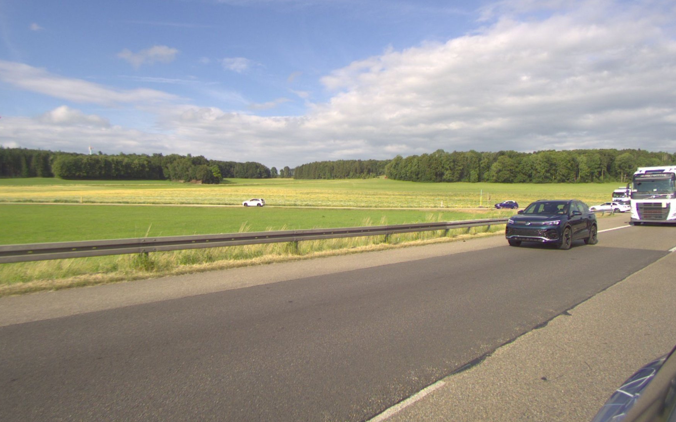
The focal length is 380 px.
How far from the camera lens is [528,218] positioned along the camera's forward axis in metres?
13.0

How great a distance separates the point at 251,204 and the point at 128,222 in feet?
109

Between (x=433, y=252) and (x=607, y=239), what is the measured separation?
8.90 metres

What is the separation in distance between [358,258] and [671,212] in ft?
82.6

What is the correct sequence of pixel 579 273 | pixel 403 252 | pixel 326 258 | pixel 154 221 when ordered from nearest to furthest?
pixel 579 273 → pixel 326 258 → pixel 403 252 → pixel 154 221

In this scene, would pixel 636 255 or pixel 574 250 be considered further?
pixel 574 250

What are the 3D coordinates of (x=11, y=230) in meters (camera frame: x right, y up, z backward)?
(-29.71, -1.70, -33.51)

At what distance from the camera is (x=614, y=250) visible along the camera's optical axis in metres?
12.2

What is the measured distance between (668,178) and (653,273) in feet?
74.4

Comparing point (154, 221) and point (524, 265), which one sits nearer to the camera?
point (524, 265)

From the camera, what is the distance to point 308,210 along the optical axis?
69453 mm

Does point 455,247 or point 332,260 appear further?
point 455,247

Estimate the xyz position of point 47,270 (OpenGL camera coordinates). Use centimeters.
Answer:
(-805, -158, -1028)

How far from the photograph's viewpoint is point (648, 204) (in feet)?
84.3

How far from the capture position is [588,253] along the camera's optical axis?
37.7ft

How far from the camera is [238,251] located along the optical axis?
42.3 feet

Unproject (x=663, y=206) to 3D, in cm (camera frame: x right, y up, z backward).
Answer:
(2074, 31, -2526)

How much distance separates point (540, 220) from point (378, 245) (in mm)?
5345

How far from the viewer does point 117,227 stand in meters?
37.1

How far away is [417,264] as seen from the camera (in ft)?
30.8

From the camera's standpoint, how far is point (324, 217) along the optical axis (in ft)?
172

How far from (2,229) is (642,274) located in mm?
45724

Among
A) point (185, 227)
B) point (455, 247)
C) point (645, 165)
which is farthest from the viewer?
point (185, 227)
